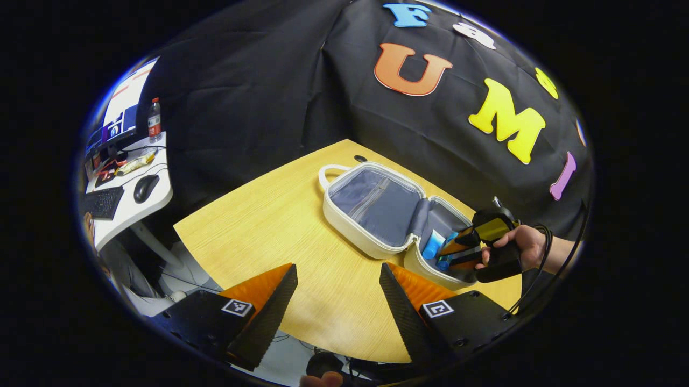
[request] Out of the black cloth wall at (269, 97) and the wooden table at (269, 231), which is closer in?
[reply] The wooden table.
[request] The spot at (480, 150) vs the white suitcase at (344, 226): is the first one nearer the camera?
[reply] No.
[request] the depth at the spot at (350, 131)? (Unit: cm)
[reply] 72.2 centimetres.
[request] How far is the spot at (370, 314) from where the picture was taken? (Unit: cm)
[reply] 21.2 centimetres.
